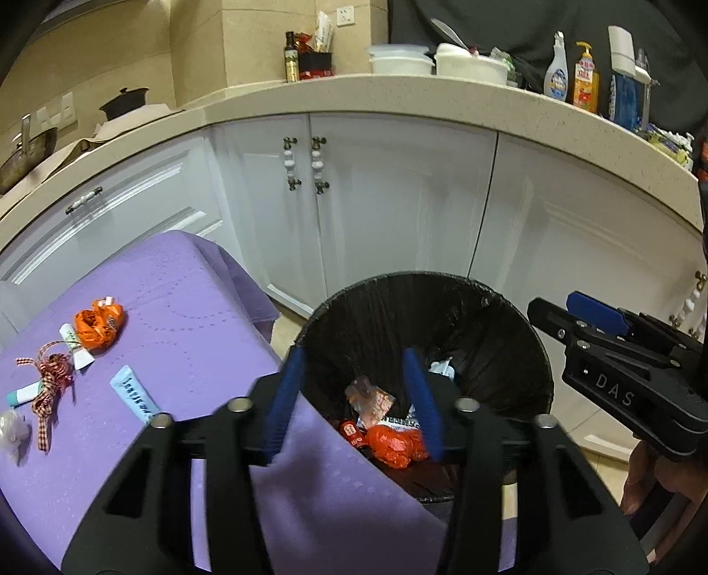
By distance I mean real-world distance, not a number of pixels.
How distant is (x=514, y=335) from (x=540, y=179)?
0.21 metres

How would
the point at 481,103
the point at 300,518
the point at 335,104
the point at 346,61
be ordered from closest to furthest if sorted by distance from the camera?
the point at 300,518
the point at 481,103
the point at 335,104
the point at 346,61

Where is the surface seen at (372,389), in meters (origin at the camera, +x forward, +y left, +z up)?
(0.351, -0.022, -0.139)

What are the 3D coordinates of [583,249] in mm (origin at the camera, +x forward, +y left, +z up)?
(294, -333, 54)

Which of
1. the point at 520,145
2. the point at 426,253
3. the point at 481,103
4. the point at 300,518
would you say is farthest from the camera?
the point at 426,253

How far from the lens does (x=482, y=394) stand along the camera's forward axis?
333 mm

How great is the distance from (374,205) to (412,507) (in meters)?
0.47

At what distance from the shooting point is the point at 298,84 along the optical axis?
38.2cm

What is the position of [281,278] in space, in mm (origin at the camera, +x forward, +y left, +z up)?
(871, 245, 24)

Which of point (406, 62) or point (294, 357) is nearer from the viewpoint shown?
point (294, 357)

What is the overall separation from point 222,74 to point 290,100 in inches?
20.23

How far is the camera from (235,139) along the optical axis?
601 mm

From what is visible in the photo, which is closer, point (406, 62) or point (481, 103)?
point (481, 103)

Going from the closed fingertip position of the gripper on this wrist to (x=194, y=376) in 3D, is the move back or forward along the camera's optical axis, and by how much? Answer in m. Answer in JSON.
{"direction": "forward", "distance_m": 0.029}

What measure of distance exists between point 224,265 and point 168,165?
45.6 cm

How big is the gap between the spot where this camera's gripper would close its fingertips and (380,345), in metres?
0.24

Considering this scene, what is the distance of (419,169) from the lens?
0.40 meters

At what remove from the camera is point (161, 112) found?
556mm

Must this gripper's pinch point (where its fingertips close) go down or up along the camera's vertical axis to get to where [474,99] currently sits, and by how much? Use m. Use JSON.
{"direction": "up", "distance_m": 0.268}

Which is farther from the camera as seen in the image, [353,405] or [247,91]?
[247,91]

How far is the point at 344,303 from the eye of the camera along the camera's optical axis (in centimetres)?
33.1

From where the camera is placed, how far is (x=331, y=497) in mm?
107

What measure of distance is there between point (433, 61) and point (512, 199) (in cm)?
57.6

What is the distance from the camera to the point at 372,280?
343mm

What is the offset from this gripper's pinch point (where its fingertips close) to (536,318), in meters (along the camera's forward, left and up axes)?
(0.012, -0.113, 0.015)

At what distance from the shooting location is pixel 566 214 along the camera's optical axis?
0.29 m

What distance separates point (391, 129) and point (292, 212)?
33.5 centimetres
